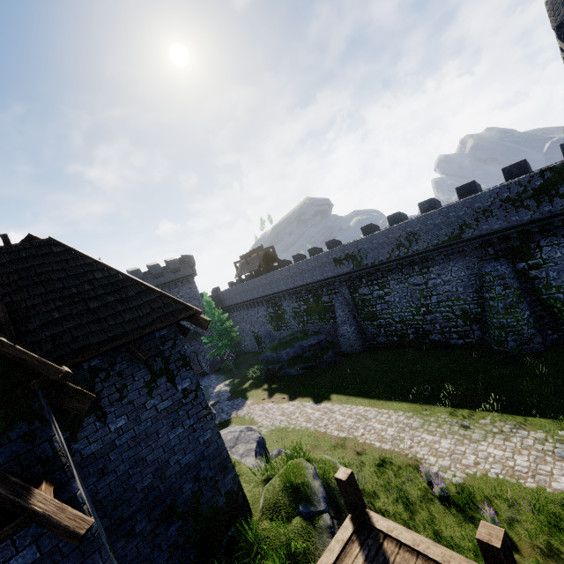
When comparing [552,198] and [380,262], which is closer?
[552,198]

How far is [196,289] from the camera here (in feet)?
137

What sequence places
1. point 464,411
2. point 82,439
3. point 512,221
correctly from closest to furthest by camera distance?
point 82,439
point 464,411
point 512,221

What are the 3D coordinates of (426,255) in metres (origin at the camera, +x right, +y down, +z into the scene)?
(10.79, -2.01, 21.12)

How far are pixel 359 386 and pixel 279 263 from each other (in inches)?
842

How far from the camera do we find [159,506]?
650 centimetres

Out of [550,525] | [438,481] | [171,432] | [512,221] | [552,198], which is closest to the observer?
[171,432]

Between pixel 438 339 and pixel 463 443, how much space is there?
457 inches

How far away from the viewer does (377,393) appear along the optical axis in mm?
19250

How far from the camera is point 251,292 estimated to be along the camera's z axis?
128ft

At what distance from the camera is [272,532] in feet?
23.0

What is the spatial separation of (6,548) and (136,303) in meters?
4.62

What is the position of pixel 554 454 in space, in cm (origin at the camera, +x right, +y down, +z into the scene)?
(1028, 649, 1062)

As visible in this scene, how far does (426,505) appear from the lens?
10477 millimetres

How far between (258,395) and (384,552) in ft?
71.2

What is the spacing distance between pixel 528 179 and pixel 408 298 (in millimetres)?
11047

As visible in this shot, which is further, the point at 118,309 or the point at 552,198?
the point at 552,198

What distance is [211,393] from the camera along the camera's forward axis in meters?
31.3

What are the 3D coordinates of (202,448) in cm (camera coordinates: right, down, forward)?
(-207, 431, 732)

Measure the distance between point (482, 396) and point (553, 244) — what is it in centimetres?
978

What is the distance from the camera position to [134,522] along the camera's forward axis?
6.16m

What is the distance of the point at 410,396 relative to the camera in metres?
16.8

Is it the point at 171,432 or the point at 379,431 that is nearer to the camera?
the point at 171,432
